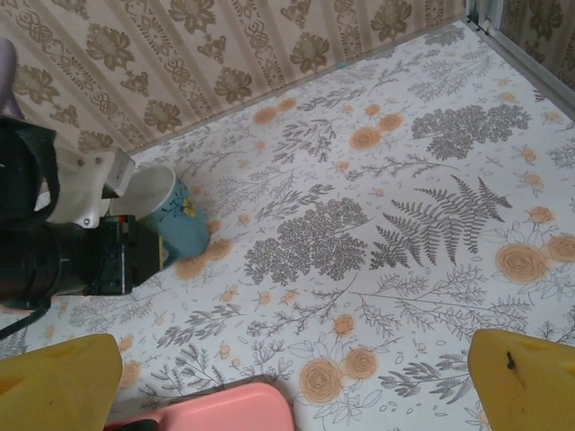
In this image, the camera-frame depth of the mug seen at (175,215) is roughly 14.9 inches.
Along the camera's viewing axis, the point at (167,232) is 15.0 inches out.
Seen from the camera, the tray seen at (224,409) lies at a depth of 13.1 inches.
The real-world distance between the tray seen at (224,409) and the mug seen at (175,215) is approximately 7.8 inches.
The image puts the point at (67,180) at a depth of 11.7 inches.
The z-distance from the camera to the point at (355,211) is 16.3 inches.
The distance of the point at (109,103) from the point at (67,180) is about 14.1 inches.
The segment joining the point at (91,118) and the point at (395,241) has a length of 21.8 inches.
